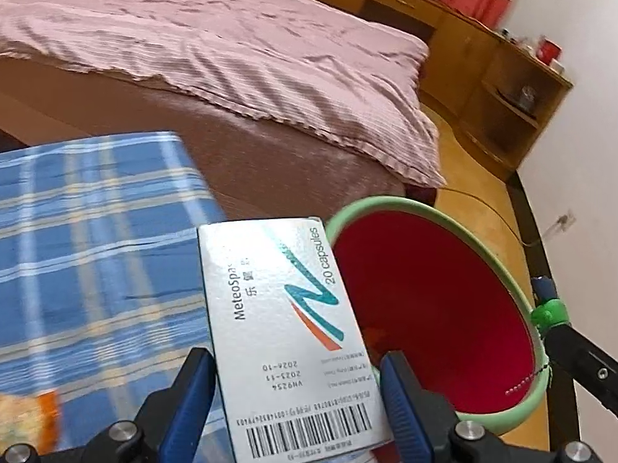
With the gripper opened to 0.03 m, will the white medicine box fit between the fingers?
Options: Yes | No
No
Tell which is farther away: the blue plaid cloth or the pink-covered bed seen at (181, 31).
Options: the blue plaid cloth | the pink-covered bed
the pink-covered bed
